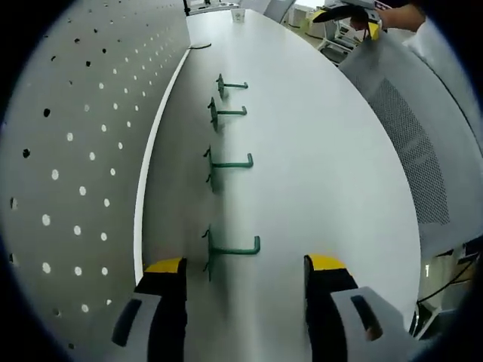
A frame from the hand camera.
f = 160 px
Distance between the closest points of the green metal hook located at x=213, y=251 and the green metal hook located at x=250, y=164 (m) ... 0.033
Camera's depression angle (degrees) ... 67
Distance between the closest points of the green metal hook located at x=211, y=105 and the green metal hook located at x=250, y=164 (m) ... 0.030
